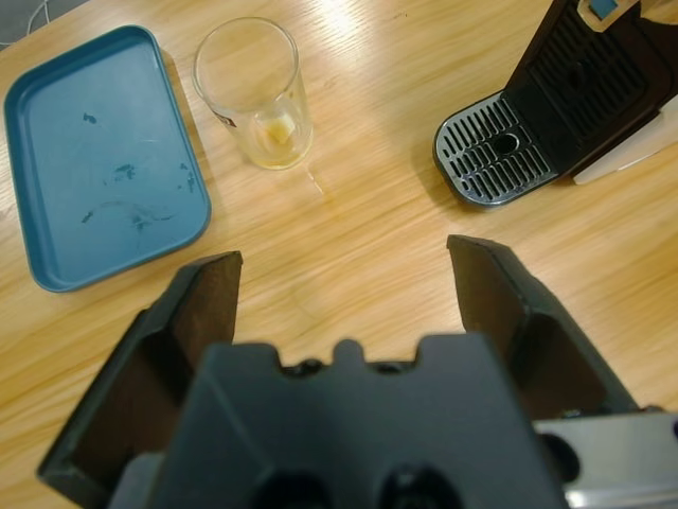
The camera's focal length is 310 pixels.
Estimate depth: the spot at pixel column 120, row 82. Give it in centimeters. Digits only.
30.0

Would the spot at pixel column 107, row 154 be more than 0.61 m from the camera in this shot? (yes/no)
No

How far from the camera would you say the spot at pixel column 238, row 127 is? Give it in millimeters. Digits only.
215

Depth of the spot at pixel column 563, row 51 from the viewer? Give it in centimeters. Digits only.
18.7

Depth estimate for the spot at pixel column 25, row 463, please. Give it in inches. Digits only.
10.0

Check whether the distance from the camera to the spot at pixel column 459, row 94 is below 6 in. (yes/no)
No

